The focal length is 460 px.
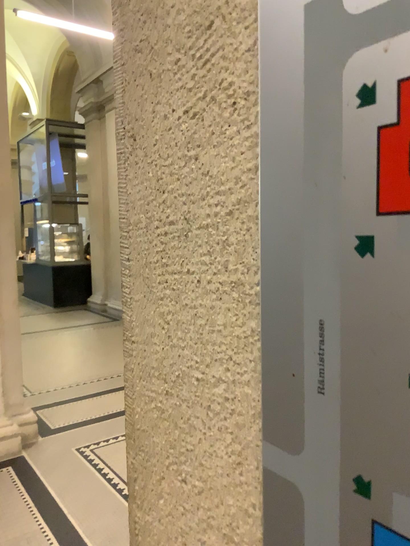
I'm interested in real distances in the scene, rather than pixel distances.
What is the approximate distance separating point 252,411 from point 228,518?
0.09m

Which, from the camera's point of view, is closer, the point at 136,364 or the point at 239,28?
the point at 239,28

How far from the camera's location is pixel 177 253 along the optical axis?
0.35 meters

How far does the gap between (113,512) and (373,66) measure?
9.66 ft

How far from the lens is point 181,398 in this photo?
37 cm

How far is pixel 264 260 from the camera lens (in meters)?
0.26

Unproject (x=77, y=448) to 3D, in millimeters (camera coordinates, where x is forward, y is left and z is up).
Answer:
(3467, 965, -1374)

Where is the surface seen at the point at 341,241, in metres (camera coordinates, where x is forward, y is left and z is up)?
(0.21, -0.06, 0.01)

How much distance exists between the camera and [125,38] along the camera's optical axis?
40cm

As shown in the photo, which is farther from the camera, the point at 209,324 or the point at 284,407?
the point at 209,324

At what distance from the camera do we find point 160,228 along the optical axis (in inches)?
14.6

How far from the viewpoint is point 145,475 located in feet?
1.42

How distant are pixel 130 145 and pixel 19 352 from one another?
12.1 feet

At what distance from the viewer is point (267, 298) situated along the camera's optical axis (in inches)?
10.4

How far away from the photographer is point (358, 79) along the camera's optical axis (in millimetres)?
200

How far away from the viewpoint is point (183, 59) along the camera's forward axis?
0.33 m

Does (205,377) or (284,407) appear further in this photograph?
(205,377)

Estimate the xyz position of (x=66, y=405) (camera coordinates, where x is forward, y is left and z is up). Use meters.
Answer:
(4.22, 1.27, -1.28)

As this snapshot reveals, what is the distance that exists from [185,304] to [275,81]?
176 mm

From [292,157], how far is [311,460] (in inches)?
6.2

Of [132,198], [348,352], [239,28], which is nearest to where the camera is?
[348,352]

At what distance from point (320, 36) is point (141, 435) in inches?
14.3

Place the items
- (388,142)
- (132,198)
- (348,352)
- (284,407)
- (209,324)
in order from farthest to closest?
(132,198) → (209,324) → (284,407) → (348,352) → (388,142)
